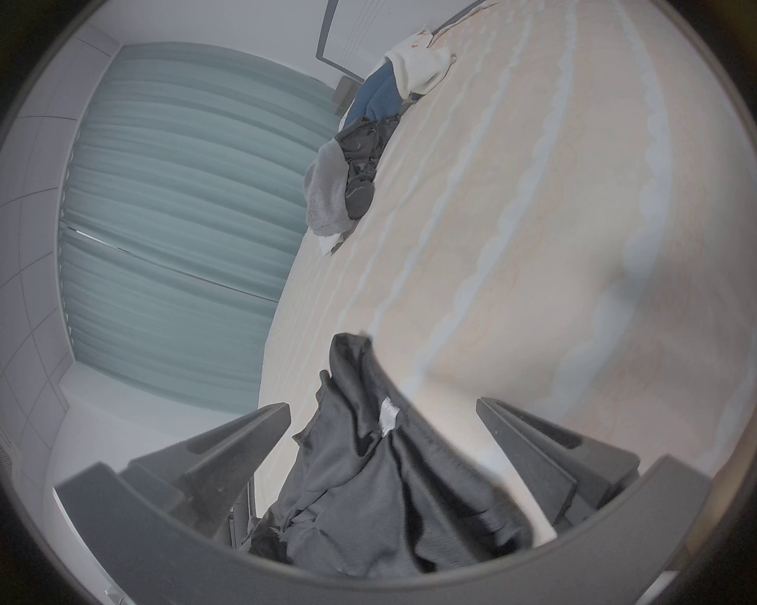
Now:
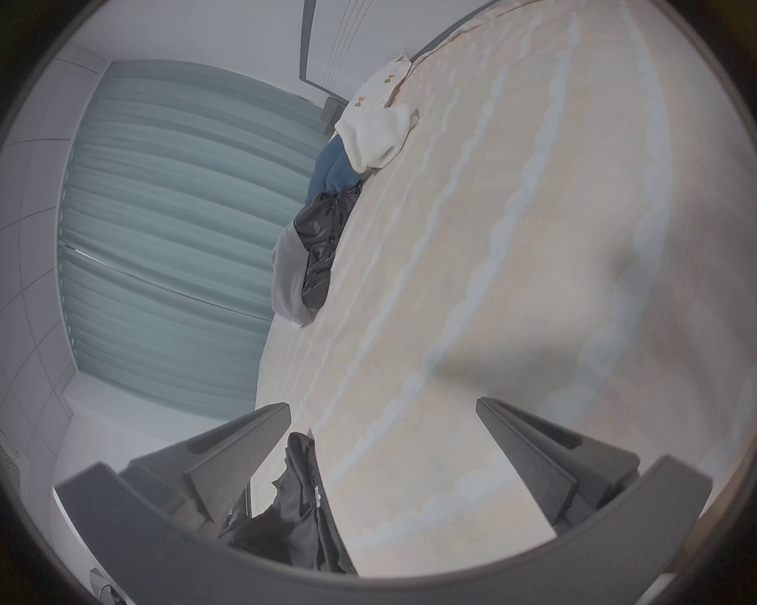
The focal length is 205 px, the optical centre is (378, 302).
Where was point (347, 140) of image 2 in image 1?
[397, 64]
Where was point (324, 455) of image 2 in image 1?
[402, 335]
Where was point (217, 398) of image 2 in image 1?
[221, 388]
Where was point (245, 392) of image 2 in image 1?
[250, 383]
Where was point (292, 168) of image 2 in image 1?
[304, 146]
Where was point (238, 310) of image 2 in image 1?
[246, 292]
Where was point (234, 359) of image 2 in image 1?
[240, 345]
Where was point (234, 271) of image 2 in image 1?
[242, 250]
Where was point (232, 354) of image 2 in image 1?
[237, 340]
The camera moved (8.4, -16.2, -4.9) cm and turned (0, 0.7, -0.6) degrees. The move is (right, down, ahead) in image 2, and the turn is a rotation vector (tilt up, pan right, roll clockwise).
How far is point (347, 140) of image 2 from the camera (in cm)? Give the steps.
In image 1: (397, 64)
Lens distortion: too large to triangulate
Estimated depth ≈ 27.7 cm
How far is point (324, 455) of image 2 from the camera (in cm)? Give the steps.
In image 1: (402, 335)
Lens distortion: too large to triangulate
Estimated depth ≈ 21.3 cm
